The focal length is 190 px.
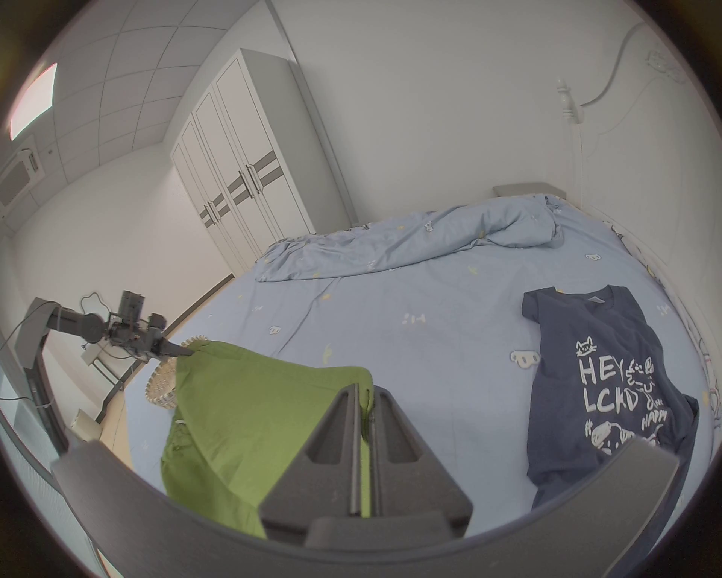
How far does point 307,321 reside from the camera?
20.80 inches

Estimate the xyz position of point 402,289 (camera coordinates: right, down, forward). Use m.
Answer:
(0.112, -0.001, 0.509)

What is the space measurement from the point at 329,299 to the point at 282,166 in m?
1.05

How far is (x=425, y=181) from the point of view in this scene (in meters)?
1.29

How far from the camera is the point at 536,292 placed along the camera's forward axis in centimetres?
30.3

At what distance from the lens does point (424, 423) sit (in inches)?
9.08

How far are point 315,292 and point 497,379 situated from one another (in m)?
0.56

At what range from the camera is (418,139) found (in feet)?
3.67

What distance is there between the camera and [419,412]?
0.810 ft

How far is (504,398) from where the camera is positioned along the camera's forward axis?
212 mm

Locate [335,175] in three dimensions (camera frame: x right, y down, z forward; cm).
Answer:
(-21.4, -96.2, 150.9)

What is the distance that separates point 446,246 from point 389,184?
1078mm

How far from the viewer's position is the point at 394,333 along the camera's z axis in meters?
0.39

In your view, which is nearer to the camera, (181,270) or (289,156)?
(289,156)

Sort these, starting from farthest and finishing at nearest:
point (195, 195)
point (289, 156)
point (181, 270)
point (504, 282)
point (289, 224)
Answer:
point (181, 270) > point (195, 195) > point (289, 224) > point (289, 156) > point (504, 282)

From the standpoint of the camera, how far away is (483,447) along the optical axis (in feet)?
0.57

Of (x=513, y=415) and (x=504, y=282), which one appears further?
(x=504, y=282)

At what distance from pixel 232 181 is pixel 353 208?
3.474 feet

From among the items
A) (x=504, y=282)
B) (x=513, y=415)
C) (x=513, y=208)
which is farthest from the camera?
(x=513, y=208)

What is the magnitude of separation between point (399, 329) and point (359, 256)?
36.4cm

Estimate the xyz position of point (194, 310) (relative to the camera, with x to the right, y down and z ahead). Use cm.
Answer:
(-321.7, 41.0, 306.4)

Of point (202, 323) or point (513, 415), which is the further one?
point (202, 323)

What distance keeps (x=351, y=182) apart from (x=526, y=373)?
65.55 inches
